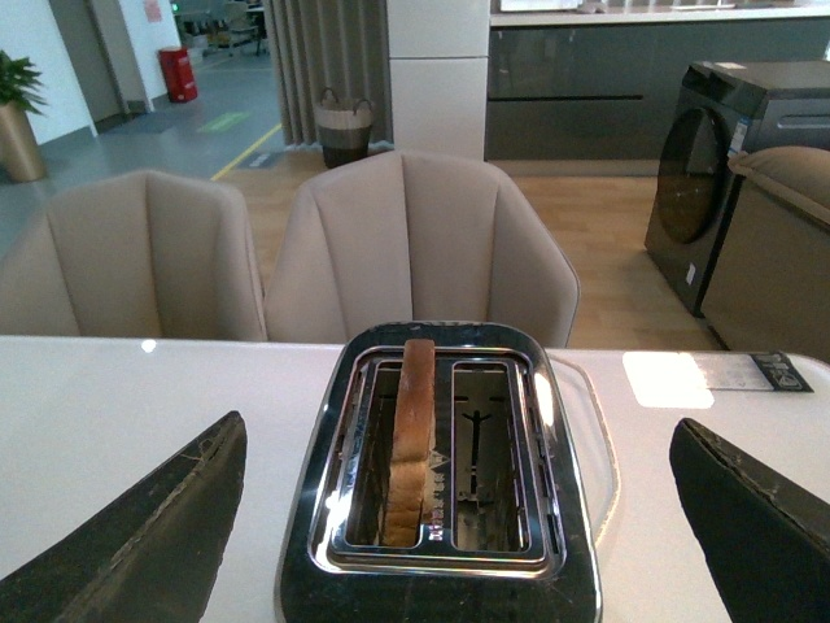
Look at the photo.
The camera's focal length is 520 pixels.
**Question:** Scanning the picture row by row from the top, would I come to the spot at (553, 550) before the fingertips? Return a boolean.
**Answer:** false

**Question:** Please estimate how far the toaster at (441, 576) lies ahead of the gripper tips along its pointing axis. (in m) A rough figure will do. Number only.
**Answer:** 0.07

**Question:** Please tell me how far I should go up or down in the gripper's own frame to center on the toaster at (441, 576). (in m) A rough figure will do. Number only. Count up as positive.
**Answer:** -0.15

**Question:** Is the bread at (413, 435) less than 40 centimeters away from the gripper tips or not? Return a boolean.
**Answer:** true

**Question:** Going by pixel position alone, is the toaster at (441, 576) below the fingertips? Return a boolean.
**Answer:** true

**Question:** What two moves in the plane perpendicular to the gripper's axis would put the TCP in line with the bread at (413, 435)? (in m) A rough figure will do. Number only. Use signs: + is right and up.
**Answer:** [-0.01, -0.12]

